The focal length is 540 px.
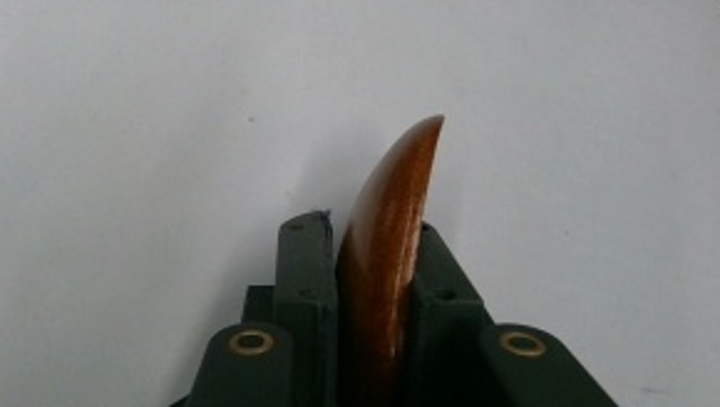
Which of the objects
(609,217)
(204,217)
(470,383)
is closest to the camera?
(470,383)

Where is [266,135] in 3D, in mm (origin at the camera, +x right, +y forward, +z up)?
(-23, 131, 17)

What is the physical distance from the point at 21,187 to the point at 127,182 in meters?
0.023

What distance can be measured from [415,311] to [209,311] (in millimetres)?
52

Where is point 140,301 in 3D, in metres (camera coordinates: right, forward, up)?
(-0.046, 0.108, -0.020)

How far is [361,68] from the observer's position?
5.74 inches

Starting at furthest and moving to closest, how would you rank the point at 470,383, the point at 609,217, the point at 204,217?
1. the point at 609,217
2. the point at 204,217
3. the point at 470,383

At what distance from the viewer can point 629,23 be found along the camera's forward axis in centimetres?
17.4

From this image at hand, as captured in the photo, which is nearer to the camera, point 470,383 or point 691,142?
point 470,383

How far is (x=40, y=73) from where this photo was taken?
0.125 metres

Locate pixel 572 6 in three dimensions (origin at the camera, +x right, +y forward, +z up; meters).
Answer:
(0.064, 0.172, 0.060)

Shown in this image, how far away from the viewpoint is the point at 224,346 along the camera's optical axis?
6.8 centimetres

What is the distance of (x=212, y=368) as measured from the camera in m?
0.064

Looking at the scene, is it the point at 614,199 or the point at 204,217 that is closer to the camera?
the point at 204,217

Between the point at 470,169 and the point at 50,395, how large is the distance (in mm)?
107

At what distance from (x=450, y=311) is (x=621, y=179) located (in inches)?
3.68

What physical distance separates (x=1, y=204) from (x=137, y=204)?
2.9 cm

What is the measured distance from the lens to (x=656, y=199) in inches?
5.80

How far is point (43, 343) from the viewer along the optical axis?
0.329ft

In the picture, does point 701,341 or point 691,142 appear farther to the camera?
point 691,142

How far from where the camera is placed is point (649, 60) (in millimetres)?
169

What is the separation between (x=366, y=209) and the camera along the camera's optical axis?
0.295 ft

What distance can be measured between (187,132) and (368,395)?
0.261 ft
